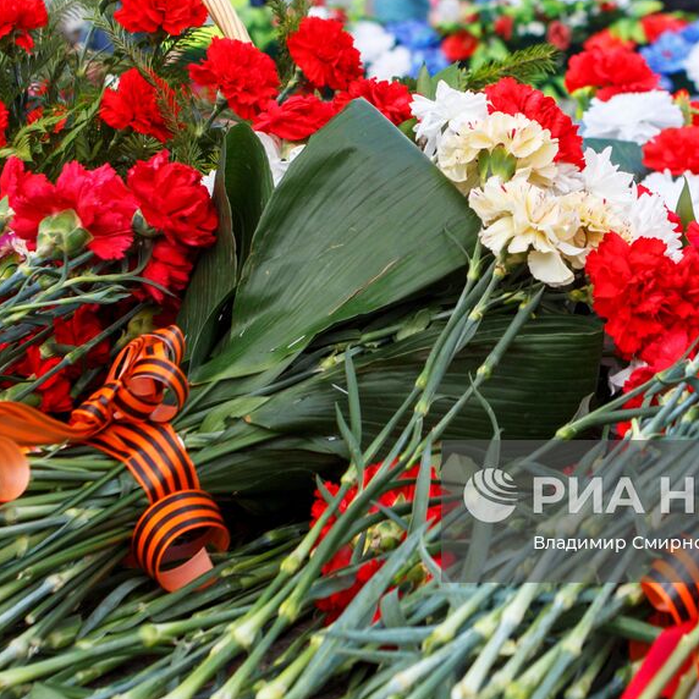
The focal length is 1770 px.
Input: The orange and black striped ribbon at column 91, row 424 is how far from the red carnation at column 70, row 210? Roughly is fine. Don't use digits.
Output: five inches
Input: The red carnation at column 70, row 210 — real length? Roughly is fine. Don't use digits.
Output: three inches
